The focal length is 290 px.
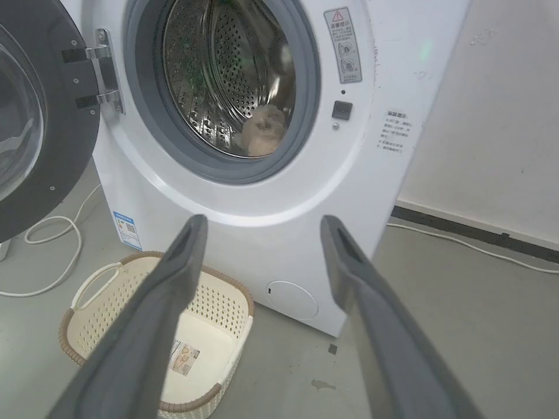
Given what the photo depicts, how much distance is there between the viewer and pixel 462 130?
0.796m

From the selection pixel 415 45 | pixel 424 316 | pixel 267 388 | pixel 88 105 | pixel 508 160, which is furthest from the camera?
pixel 508 160

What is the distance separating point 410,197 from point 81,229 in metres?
1.047

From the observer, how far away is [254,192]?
498 millimetres

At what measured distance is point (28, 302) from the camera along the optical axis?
0.615 metres

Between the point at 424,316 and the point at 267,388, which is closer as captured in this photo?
the point at 267,388

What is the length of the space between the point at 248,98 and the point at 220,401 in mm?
742

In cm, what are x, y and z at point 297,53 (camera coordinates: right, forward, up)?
(2.1, 34.9, 19.3)

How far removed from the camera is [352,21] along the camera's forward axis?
31.4cm

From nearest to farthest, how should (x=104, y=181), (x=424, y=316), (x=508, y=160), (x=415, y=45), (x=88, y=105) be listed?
(x=415, y=45) < (x=88, y=105) < (x=104, y=181) < (x=424, y=316) < (x=508, y=160)

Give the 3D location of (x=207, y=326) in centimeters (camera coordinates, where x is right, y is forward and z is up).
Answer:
(-15.9, 61.4, -25.7)

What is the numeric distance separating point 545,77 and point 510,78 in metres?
0.070

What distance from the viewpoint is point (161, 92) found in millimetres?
523

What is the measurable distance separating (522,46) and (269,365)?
35.57 inches

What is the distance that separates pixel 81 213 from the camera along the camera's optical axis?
2.902 feet

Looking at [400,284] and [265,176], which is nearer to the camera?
[265,176]

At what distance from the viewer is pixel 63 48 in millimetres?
396

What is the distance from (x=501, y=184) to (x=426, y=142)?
23.6 centimetres

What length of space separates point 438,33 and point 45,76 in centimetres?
52.1

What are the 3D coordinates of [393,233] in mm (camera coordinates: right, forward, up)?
(364, 943, -76)

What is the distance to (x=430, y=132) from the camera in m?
0.826

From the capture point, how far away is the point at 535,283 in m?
0.821

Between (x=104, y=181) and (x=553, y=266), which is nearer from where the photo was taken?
(x=104, y=181)
